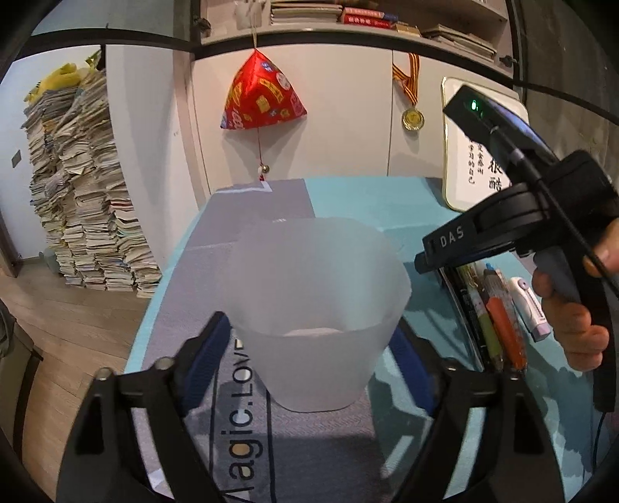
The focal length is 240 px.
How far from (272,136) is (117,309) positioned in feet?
3.274

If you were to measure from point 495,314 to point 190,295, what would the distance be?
0.268 metres

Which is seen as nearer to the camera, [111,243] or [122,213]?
[122,213]

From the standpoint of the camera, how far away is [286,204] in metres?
0.343

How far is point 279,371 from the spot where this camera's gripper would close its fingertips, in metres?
0.050

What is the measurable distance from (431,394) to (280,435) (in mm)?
96

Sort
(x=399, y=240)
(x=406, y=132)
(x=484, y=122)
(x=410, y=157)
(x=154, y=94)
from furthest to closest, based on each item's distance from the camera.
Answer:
(x=410, y=157) → (x=406, y=132) → (x=154, y=94) → (x=399, y=240) → (x=484, y=122)

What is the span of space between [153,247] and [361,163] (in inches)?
27.66

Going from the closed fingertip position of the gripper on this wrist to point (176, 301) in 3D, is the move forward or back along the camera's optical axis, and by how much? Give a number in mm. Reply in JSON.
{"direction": "forward", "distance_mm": 62}

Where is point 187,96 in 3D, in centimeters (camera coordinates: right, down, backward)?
(-32.0, -40.7, -45.6)

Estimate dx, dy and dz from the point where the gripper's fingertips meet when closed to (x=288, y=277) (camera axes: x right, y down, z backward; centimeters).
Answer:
(-1.1, -2.2, 0.7)

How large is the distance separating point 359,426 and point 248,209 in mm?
301

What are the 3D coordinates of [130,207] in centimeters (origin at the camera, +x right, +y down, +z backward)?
(-65.1, -16.2, -66.7)

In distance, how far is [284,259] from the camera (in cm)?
11.8

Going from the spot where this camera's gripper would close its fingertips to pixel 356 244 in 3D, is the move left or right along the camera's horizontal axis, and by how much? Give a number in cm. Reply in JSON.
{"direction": "right", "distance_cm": 2.2}

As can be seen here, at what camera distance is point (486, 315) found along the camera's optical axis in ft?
0.494

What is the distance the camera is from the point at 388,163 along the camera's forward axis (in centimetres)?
61.5

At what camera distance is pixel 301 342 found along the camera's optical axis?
68 mm

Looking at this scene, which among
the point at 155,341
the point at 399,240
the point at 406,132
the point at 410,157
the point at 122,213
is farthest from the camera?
the point at 122,213

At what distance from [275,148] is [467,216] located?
565mm

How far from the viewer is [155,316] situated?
17.7 centimetres

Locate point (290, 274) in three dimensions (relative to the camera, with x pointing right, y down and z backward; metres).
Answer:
(-0.011, 0.011, -0.123)

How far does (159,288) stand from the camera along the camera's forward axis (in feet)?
0.674

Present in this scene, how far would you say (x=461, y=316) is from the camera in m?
0.170

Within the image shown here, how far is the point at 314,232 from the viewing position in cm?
11.3

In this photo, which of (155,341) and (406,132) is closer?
(155,341)
